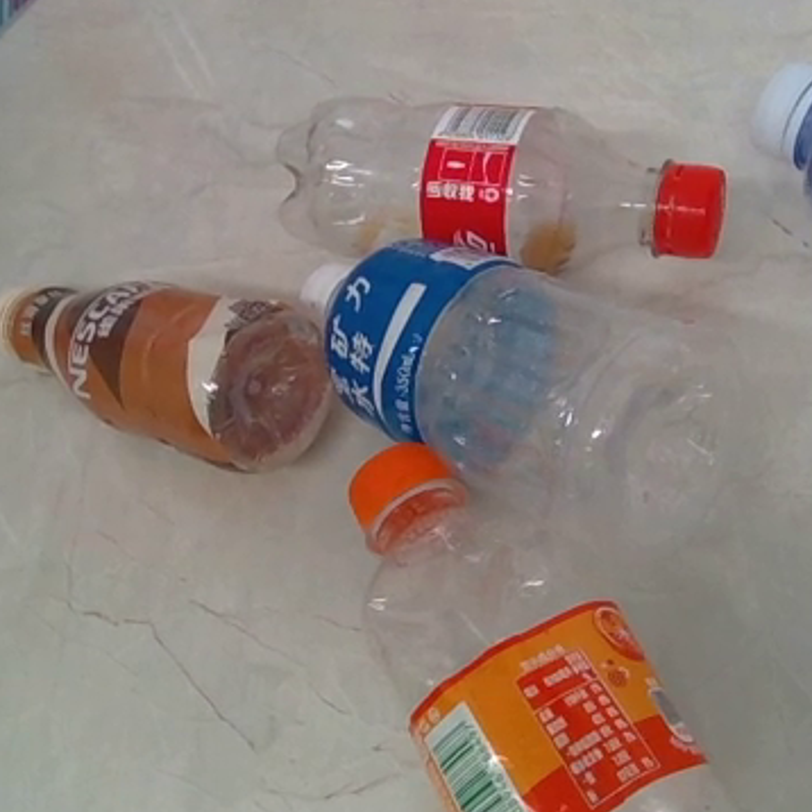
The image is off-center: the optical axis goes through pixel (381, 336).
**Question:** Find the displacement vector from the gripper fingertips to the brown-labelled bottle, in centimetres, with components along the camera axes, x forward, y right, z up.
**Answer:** (18.1, -6.3, 2.2)

